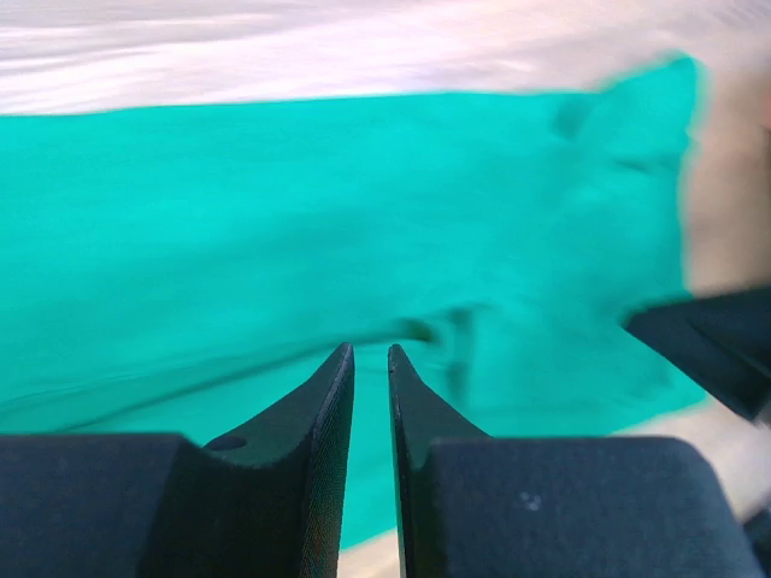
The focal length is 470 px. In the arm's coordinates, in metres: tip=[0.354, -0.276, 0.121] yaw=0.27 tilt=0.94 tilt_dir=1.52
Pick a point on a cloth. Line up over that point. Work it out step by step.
Cloth: pixel (194, 252)
Spot straight below the gripper: (299, 330)
Gap right in the picture ≈ -0.049 m
Gap up in the picture ≈ 0.039 m
Picture right, in the arm's axes = (cos(yaw), sin(yaw)) = (cos(0.27), sin(0.27)) = (0.964, 0.267)
Picture up, in the arm's axes = (-sin(yaw), cos(yaw)) = (-0.267, 0.964)
Move = gap right × picture right + gap up × picture up = -0.049 × (0.964, 0.267) + 0.039 × (-0.267, 0.964) = (-0.058, 0.025) m
Goal = tip + move = (0.354, -0.276) + (-0.058, 0.025) = (0.296, -0.251) m
Length of the move = √((-0.058)² + 0.025²) = 0.063 m
Lined up to begin with (within 0.02 m)? 0.063 ≥ 0.02, so no
